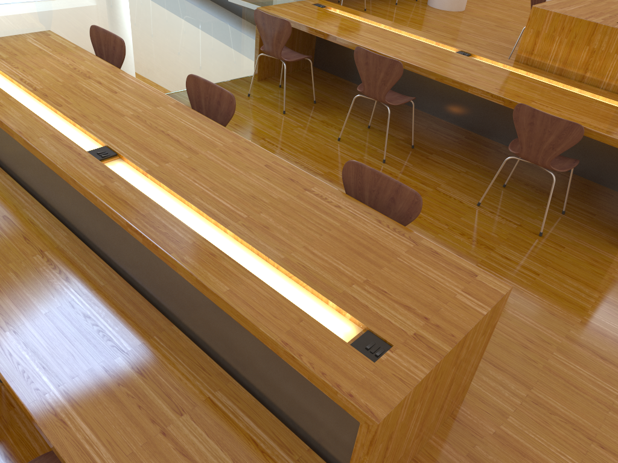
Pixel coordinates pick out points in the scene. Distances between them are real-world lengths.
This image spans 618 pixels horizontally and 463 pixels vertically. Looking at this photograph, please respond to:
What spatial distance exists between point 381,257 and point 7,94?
78.6 inches

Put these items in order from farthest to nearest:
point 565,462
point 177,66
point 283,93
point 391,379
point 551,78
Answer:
point 283,93 → point 177,66 → point 551,78 → point 565,462 → point 391,379

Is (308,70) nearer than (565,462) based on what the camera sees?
No

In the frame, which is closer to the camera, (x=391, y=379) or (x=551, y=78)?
(x=391, y=379)

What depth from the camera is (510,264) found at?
2888 mm

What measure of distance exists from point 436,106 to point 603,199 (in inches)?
58.3

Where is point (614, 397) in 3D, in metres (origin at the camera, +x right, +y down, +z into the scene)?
(1.27, 0.69, 2.22)

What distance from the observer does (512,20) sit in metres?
5.88

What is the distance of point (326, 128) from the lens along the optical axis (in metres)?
4.04

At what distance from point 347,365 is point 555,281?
1816 mm

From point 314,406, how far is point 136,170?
1.23 metres

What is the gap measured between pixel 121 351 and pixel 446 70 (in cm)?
274

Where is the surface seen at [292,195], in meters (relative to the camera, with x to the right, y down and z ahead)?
(-0.07, -0.14, 2.10)

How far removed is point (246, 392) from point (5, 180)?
5.49 ft

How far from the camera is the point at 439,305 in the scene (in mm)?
1670

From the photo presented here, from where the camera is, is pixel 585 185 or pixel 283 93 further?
pixel 283 93

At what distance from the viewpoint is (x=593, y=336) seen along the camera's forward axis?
2.50m

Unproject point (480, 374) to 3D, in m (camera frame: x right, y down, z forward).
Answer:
(0.72, 0.60, 2.25)

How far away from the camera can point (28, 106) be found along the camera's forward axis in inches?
100

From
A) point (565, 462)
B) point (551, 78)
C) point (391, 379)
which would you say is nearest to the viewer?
point (391, 379)

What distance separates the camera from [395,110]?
4463mm

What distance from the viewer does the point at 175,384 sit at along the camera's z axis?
171 centimetres

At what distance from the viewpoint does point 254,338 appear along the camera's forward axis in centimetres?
159
